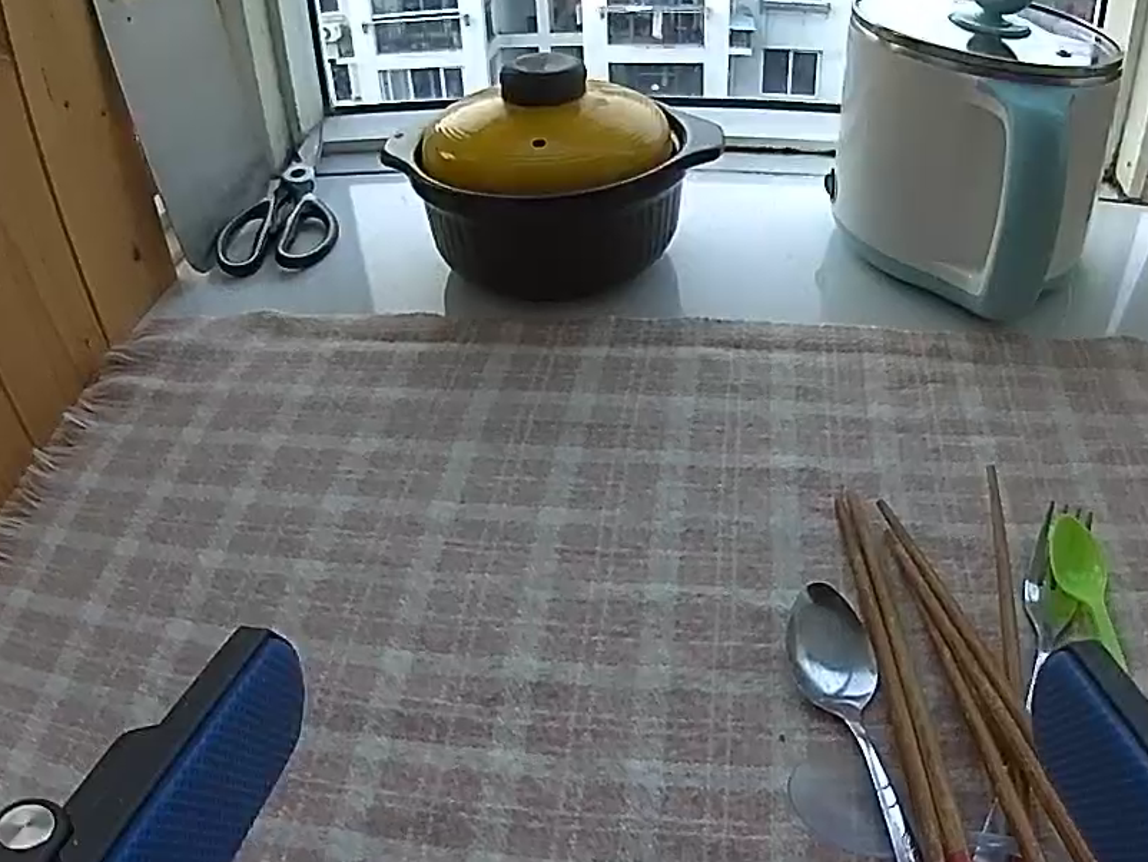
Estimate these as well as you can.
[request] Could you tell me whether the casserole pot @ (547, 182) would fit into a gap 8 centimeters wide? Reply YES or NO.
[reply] NO.
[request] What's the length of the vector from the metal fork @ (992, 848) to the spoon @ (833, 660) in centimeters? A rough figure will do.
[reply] Approx. 9 centimeters.
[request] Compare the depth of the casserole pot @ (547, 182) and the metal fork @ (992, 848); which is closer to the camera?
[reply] The metal fork.
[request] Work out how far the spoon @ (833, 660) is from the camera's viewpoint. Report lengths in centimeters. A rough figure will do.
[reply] Approx. 31 centimeters.
